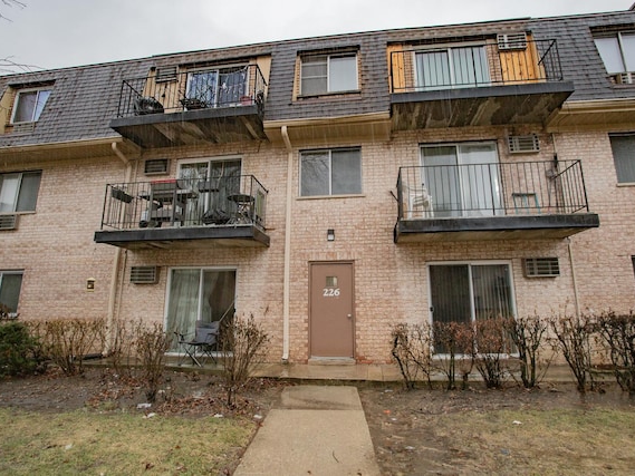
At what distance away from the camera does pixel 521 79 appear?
25.3 feet

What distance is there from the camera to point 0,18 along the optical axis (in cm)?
381

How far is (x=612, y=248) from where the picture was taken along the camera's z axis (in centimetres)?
703

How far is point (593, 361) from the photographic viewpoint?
6722 mm

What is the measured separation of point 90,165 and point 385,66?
8552 mm

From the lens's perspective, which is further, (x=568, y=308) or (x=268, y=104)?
(x=268, y=104)

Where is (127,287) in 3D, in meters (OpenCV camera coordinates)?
(-4.85, 1.25, 8.58)

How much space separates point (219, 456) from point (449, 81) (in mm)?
8871

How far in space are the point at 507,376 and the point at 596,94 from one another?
6601 mm

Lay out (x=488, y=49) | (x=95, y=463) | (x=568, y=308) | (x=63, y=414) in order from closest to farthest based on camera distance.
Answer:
(x=95, y=463) < (x=63, y=414) < (x=568, y=308) < (x=488, y=49)

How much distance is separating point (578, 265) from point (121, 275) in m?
10.9

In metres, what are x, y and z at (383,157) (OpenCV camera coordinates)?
(1.64, -1.99, 8.11)

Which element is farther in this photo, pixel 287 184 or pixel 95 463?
pixel 287 184

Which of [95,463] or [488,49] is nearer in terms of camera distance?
[95,463]

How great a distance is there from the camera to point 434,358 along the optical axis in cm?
703

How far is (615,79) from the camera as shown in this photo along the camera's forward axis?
7.72 meters

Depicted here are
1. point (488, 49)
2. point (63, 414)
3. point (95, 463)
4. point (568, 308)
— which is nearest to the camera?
point (95, 463)

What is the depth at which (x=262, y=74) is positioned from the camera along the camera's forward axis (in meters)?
8.91

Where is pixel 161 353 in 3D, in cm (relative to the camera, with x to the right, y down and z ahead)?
(-252, 187, 540)

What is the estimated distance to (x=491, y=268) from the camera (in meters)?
7.35

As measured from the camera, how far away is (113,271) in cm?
862

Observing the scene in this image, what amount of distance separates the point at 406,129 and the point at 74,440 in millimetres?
8318

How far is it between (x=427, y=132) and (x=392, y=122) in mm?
993
